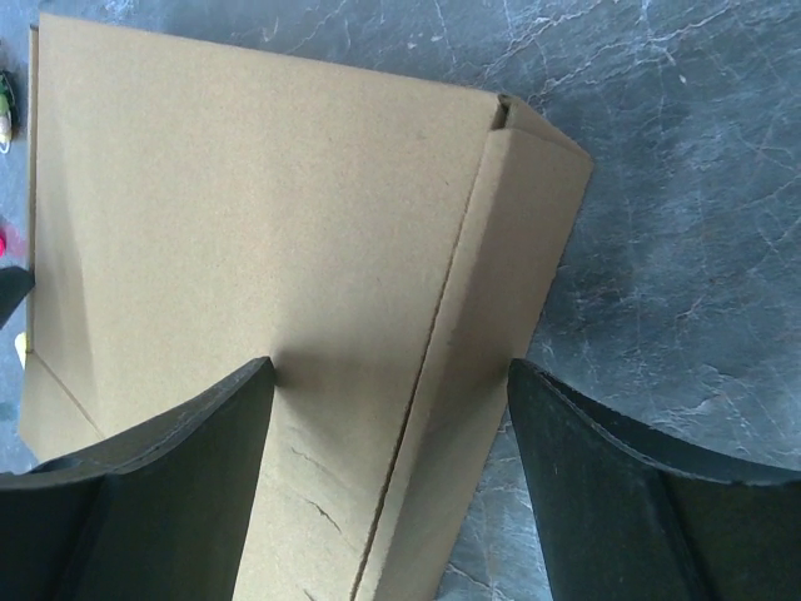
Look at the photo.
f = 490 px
Question: How close are the fingertips to the box located at (354, 226), distance-wise in centimeters?
Answer: 5cm

